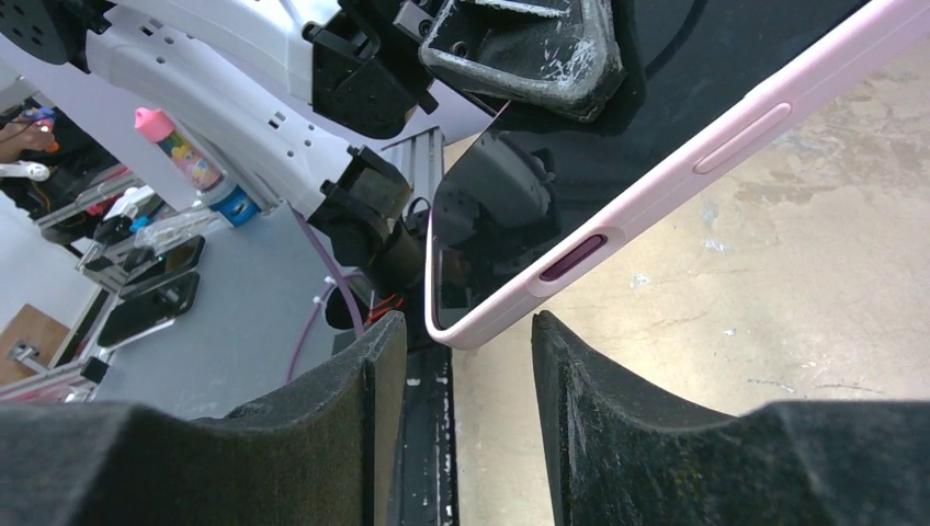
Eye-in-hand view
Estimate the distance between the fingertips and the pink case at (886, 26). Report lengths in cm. approximately 11.4 centimeters
